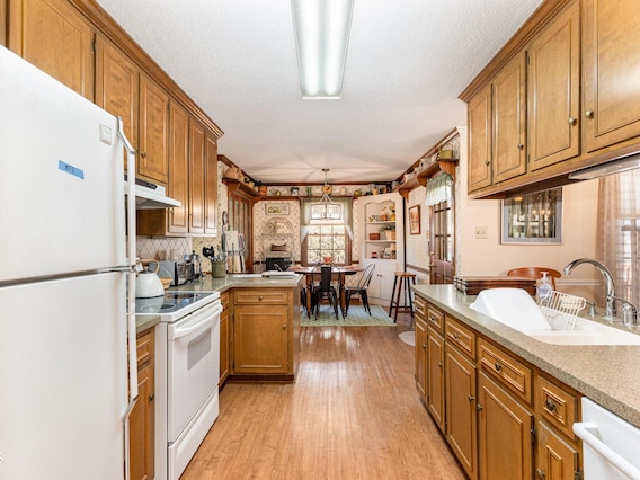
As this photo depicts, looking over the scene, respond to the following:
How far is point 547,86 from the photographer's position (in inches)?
63.2

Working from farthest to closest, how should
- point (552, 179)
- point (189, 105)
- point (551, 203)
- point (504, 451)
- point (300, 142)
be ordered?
point (300, 142) → point (551, 203) → point (189, 105) → point (552, 179) → point (504, 451)

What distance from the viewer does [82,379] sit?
0.95 metres

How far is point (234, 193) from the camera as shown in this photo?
536 cm

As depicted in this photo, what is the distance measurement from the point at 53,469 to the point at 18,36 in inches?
61.4

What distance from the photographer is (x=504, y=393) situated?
129 centimetres

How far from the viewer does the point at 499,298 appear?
5.59ft

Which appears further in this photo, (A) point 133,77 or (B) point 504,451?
(A) point 133,77

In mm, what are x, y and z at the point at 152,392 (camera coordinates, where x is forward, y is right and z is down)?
(1645, -851, 778)

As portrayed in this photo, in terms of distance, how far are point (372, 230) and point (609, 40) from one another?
544 centimetres

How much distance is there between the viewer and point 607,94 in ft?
4.08

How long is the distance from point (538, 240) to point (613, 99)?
241 cm

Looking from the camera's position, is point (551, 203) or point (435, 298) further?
point (551, 203)

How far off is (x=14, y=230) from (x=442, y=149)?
12.8ft

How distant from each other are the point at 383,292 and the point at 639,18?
17.5 feet

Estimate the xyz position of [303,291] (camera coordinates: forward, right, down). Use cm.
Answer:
(571, -29, 92)

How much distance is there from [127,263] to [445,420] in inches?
76.4

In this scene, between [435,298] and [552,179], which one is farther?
[435,298]

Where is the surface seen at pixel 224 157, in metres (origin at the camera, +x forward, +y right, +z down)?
(4.62, -1.36, -1.19)

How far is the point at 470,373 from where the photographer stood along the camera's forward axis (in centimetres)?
159

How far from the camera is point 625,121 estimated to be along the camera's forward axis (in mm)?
1158

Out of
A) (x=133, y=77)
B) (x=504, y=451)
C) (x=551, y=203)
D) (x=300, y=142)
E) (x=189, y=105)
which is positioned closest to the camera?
(x=504, y=451)

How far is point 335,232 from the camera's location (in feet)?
22.3
